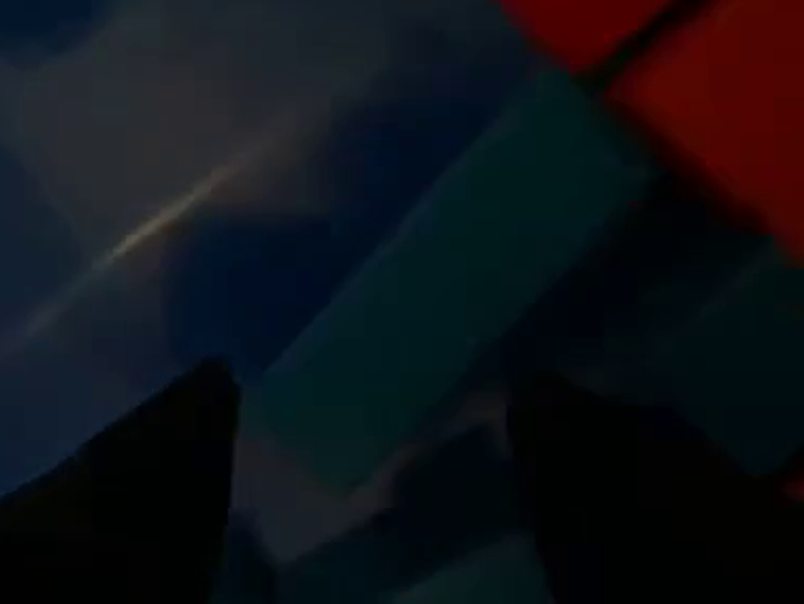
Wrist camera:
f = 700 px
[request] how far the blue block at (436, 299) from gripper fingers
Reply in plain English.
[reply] Distance from the fingertips to the blue block at (436, 299): 0.9 inches.
